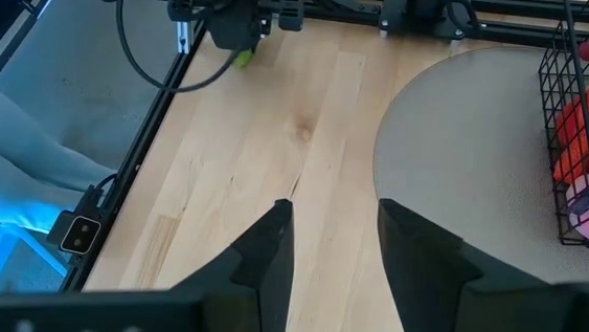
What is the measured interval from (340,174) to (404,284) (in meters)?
0.366

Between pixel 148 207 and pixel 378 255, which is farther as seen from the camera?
pixel 148 207

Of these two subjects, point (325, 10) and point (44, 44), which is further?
point (44, 44)

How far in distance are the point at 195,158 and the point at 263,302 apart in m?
0.456

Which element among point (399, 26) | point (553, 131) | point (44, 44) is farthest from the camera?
point (44, 44)

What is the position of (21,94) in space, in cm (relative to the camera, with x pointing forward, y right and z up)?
(158.7, -126.9, 33.1)

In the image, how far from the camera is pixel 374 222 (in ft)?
1.370

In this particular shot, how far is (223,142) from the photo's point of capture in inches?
19.51

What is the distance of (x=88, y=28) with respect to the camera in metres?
1.692

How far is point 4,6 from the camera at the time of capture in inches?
54.70

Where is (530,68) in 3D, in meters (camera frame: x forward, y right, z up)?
(0.461, 0.336, 0.138)

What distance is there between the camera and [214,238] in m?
0.442

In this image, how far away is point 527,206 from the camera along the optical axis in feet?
1.294

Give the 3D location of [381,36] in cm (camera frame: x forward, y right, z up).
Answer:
(52.2, 13.7, 20.4)

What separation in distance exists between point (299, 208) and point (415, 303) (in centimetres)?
36.2

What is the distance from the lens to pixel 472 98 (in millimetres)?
459

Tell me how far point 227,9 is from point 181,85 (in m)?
0.172

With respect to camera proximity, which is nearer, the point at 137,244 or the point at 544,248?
the point at 544,248

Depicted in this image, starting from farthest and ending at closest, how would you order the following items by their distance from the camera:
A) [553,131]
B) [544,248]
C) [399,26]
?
[399,26], [553,131], [544,248]

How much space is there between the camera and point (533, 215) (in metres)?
0.390

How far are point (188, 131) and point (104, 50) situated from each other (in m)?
1.425

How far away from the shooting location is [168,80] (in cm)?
55.5

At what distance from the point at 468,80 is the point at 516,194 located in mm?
173
